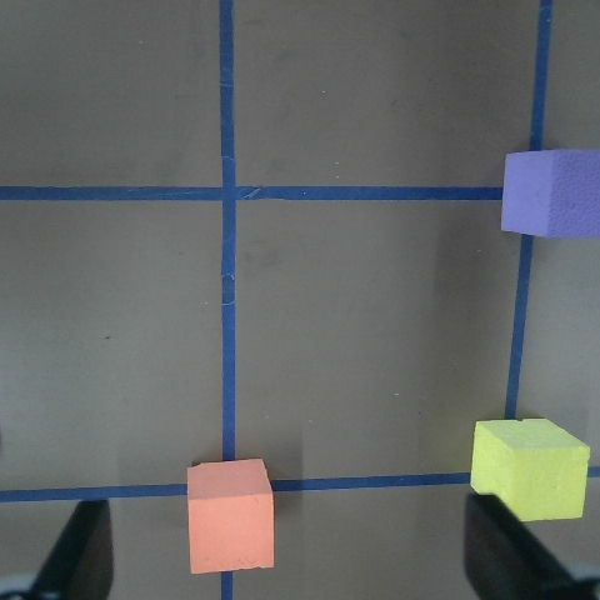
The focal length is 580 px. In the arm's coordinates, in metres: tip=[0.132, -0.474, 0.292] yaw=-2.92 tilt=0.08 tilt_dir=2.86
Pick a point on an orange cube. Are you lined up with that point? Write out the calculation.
Orange cube: pixel (231, 515)
Where the gripper would land: (232, 325)
Error right in the picture ~ -0.006 m
Error up in the picture ~ -0.130 m
Picture right, in the arm's axes = (cos(yaw), sin(yaw)) = (cos(-2.92), sin(-2.92)) = (-0.976, -0.220)
Picture up, in the arm's axes = (-sin(yaw), cos(yaw)) = (0.220, -0.976)
Move = error right * picture right + error up * picture up = -0.006 * (-0.976, -0.220) + (-0.130) * (0.220, -0.976) = (-0.023, 0.128) m
New position = tip + move = (0.132, -0.474) + (-0.023, 0.128) = (0.109, -0.346) m
Distance to move = sqrt((-0.023)**2 + 0.128**2) = 0.130 m
Lined up (within 0.02 m)? 0.130 >= 0.02, so no
